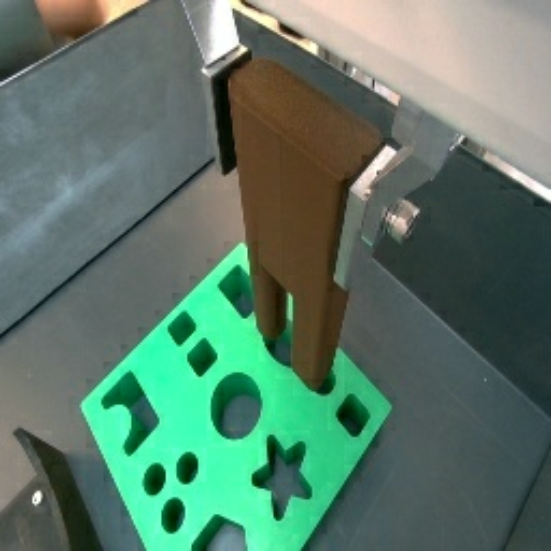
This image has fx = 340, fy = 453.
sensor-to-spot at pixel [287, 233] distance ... 6.0 inches
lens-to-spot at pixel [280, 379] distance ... 14.0 inches
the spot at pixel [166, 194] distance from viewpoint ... 21.8 inches
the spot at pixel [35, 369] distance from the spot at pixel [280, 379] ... 12.8 inches
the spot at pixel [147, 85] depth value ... 21.2 inches
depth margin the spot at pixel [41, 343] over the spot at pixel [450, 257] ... 2.7 inches
